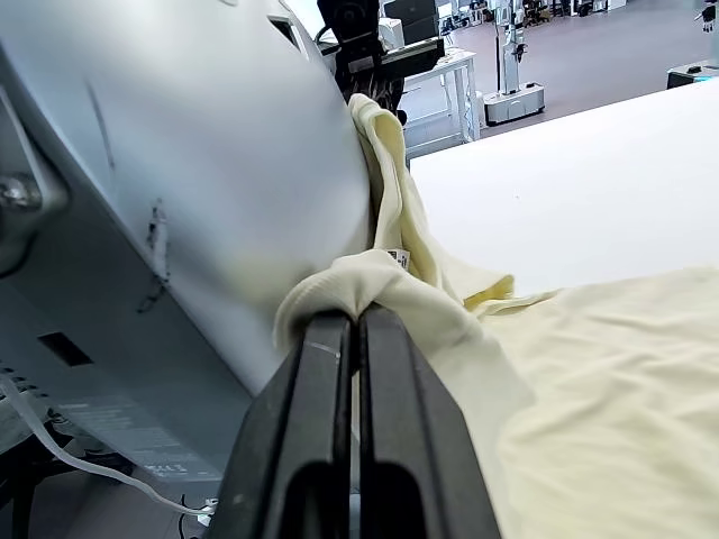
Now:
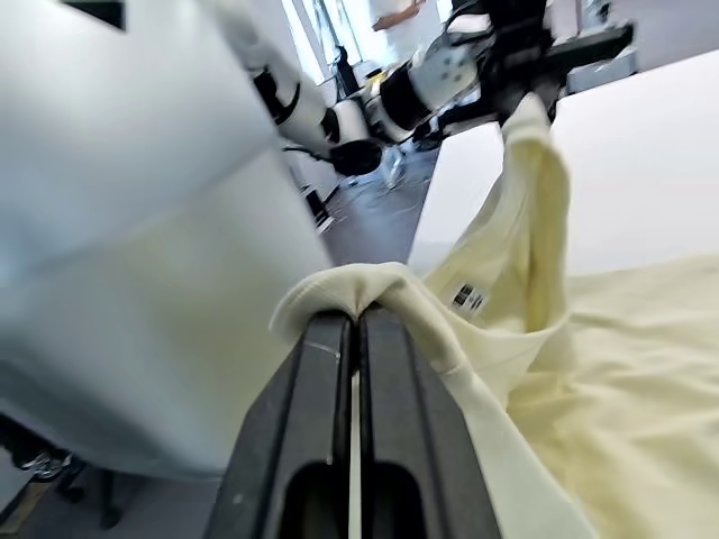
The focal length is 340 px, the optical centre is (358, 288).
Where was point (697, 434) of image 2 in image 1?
[710, 405]
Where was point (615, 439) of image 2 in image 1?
[651, 416]
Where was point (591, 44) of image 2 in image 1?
moved
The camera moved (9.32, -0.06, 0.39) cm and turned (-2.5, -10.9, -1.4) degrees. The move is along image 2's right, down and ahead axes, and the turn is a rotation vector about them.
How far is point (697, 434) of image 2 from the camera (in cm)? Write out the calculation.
Match in image 1: (710, 405)
Lens distortion: small
Corrected for the turn = (710, 405) rotated by (2.5, 10.9, 1.4) degrees = (867, 429)
Parallax in x = 867 - 697 = 170 px
Pixels from centre = 867 - 358 = 509 px
Depth = (focal length · move right - pixels from centre · move ahead) / parallax = (340 · 9.32 - 509 · 0.39) / 170 = (3168.8 - 198.51) / 170 = 2970.29 / 170 = 17.5 cm
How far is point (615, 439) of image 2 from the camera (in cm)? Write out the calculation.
Match in image 1: (651, 416)
Lens distortion: small
Corrected for the turn = (651, 416) rotated by (2.5, 10.9, 1.4) degrees = (776, 434)
Parallax in x = 776 - 615 = 161 px
Pixels from centre = 776 - 358 = 418 px
Depth = (focal length · move right - pixels from centre · move ahead) / parallax = (340 · 9.32 - 418 · 0.39) / 161 = (3168.8 - 163.02) / 161 = 3005.78 / 161 = 18.7 cm
